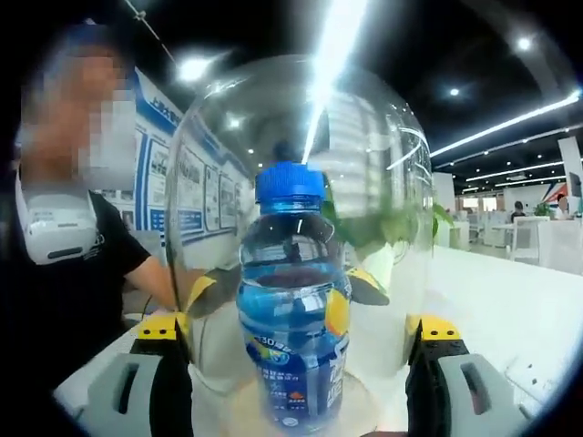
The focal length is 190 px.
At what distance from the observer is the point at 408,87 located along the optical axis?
191.2 cm

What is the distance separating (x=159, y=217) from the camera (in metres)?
1.777

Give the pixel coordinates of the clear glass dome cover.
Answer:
[301, 209]

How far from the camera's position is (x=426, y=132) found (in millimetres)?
2848

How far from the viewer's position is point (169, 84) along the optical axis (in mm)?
1499

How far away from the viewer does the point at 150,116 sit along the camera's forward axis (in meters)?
1.370

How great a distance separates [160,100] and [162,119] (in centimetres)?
25.6

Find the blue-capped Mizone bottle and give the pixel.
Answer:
[291, 319]

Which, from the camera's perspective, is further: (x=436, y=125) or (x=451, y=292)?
(x=436, y=125)

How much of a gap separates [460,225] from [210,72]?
209.44 inches

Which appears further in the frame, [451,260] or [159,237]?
[159,237]

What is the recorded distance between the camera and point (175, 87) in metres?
1.635

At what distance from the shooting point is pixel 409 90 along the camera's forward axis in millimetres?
1962

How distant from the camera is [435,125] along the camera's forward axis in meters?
2.530

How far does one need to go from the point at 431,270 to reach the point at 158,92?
2.821 m

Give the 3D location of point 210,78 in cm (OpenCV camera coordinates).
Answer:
(-119.2, -197.5, 184.8)

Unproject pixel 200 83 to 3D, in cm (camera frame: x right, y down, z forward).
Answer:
(-136.5, -196.8, 188.5)

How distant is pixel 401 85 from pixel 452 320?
2.962m
